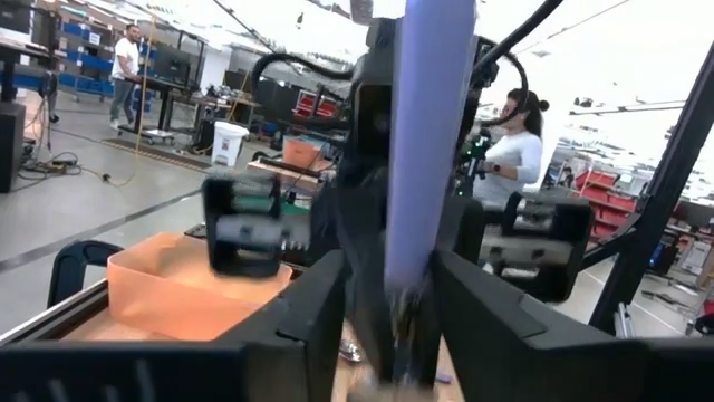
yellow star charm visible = no
camera proximity point 338,318 vs point 222,139 = point 338,318
point 220,63 distance from viewpoint = 4.90 m
